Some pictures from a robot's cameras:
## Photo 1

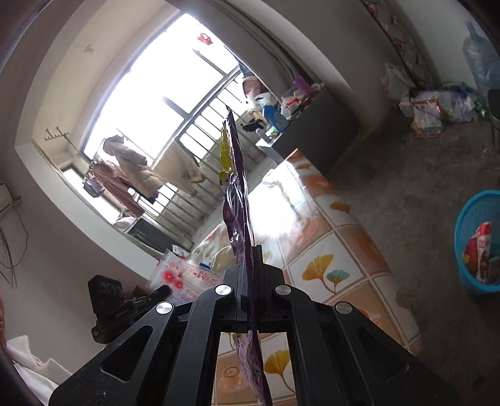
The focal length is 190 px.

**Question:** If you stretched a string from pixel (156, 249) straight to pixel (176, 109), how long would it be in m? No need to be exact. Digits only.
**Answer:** 1.8

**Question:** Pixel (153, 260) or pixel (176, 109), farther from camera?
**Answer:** pixel (176, 109)

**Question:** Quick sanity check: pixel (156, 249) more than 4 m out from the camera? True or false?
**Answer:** false

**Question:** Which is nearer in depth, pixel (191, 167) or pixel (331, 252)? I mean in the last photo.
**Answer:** pixel (331, 252)

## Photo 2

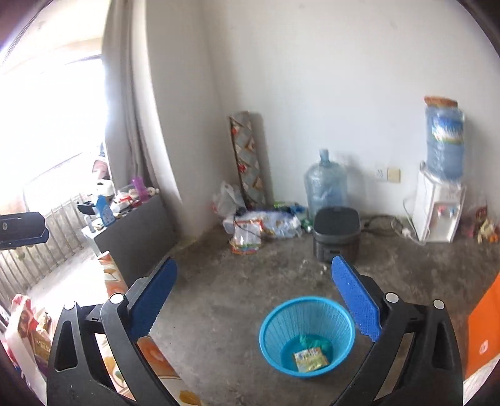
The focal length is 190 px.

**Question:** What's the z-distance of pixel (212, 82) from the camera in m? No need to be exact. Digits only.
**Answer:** 1.3

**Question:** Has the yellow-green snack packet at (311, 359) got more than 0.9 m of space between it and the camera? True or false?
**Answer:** false

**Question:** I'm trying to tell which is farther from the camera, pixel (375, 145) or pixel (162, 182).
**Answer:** pixel (162, 182)

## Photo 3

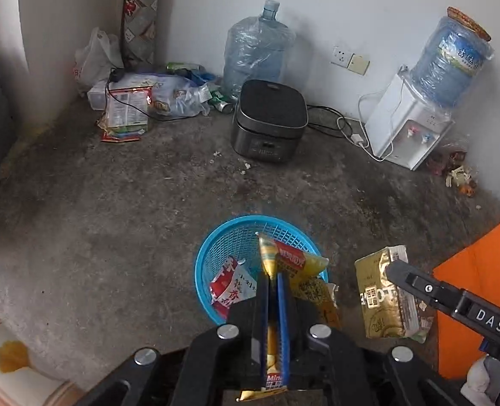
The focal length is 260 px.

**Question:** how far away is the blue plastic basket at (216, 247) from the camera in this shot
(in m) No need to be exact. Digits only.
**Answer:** 0.5

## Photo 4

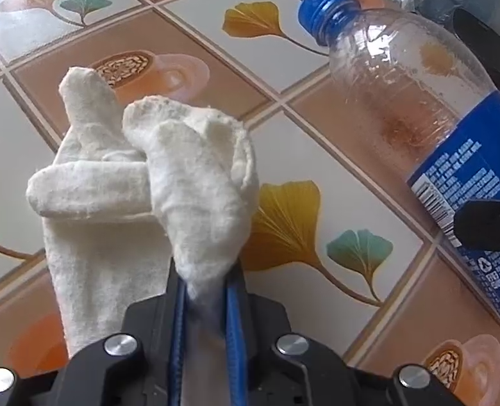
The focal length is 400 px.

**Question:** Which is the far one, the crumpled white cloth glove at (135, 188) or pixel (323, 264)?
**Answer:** pixel (323, 264)

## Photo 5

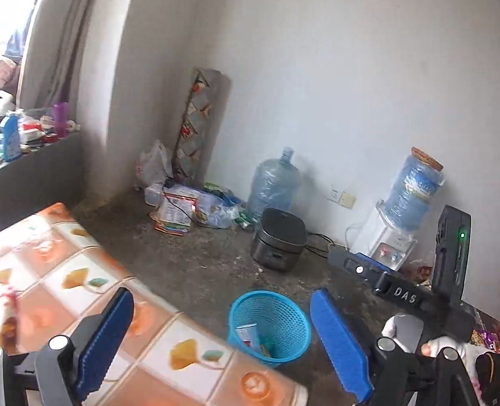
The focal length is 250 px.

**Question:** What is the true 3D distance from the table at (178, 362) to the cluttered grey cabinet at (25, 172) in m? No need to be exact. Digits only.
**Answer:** 1.0

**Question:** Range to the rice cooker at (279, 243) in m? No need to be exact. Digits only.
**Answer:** 1.1

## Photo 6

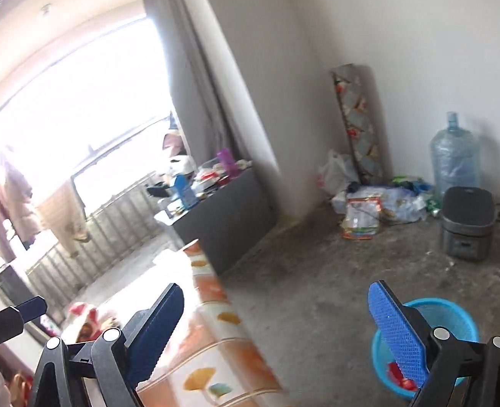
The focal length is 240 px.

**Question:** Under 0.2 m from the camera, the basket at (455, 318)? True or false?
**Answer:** false

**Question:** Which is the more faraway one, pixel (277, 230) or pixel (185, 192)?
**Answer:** pixel (277, 230)

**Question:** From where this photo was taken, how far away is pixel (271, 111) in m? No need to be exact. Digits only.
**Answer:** 1.2

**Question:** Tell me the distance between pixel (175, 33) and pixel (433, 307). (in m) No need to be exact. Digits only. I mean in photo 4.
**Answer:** 0.2

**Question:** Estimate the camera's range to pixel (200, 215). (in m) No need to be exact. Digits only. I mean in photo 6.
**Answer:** 1.2

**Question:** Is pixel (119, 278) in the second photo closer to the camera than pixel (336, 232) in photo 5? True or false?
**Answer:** true

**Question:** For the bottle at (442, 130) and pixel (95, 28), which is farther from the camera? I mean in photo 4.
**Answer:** pixel (95, 28)

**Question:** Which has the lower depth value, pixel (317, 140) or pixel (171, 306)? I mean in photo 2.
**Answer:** pixel (171, 306)

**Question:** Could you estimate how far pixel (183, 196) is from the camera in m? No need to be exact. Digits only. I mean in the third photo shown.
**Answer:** 0.8

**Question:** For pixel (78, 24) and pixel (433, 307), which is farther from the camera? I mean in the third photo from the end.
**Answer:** pixel (78, 24)

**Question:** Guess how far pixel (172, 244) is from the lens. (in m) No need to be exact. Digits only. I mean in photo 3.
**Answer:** 0.7

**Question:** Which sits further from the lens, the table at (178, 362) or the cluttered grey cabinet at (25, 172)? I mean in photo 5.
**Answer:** cluttered grey cabinet

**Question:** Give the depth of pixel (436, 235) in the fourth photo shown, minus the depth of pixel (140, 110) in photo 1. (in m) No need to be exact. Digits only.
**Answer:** -1.9

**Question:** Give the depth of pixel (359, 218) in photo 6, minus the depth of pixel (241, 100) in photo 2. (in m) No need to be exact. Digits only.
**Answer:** -0.2

